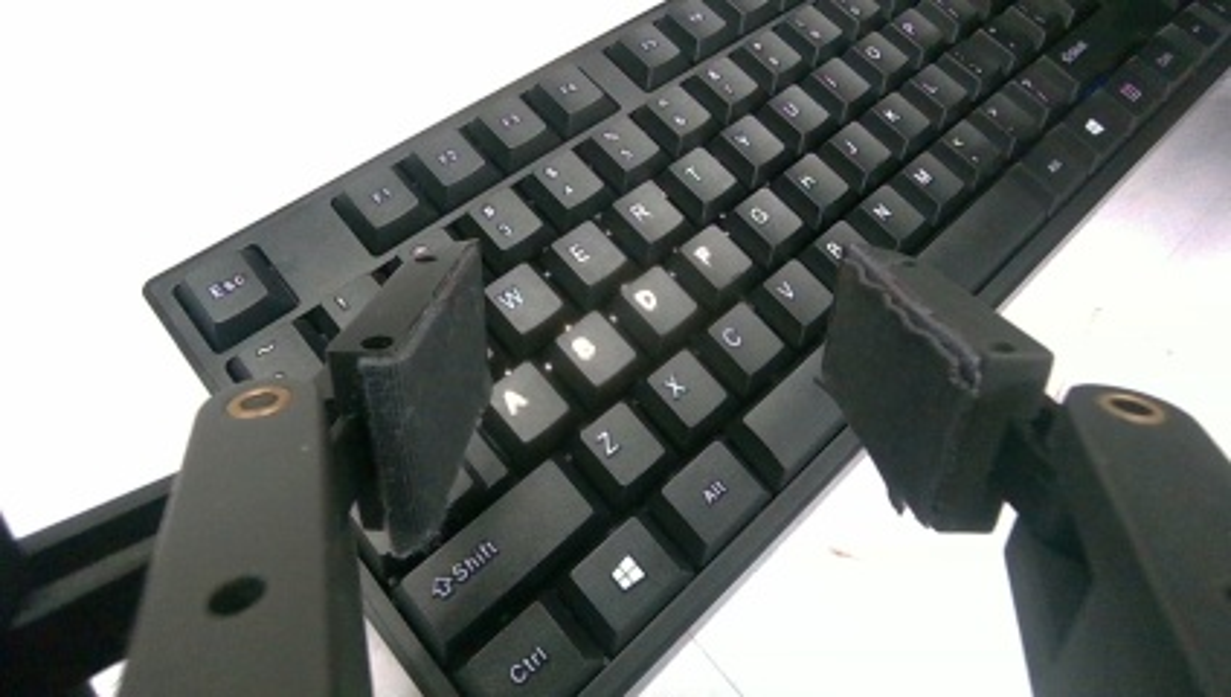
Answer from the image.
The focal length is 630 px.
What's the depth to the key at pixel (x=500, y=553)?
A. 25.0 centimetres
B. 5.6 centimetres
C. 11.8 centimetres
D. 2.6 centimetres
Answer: C.
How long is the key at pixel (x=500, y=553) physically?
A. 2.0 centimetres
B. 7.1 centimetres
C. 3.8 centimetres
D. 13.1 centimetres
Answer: C.
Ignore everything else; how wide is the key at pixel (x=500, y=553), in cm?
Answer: 1.6 centimetres
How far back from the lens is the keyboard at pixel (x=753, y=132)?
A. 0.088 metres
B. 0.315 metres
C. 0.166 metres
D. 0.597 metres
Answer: C.
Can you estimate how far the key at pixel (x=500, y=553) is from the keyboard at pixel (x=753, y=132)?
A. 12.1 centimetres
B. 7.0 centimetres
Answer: A.
